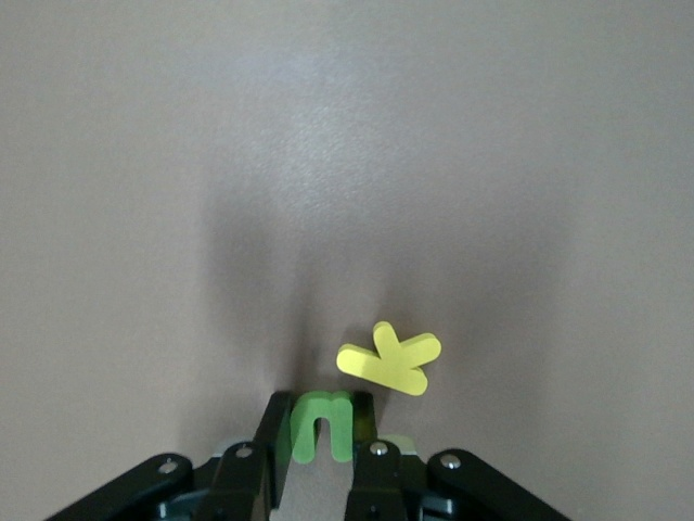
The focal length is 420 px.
Length of the straight line joining the small green letter at <322, 405> and the yellow letter at <389, 359>?
A. 29mm
B. 59mm
C. 15mm
Answer:
A
Range to the spot at <663, 141>?
A. 303mm
B. 148mm
Answer:
B
Q: distance between the spot at <560, 48> and the spot at <334, 163>?
A. 89mm
B. 52mm
C. 153mm
D. 30mm
Answer:
A
Checking: how far is the spot at <357, 288> from my camera right now?
A. 153mm
B. 96mm
C. 61mm
D. 38mm
Answer:
A
Please tell me the depth of the small green letter at <322, 405> as seen from the camera.
A. 150mm
B. 275mm
Answer:
A
Kindly provide the distance between the spot at <300, 327> and the spot at <357, 288>.
Answer:
25mm
What is the distance between the camera and the yellow letter at <389, 359>?
A. 147mm
B. 82mm
Answer:
A
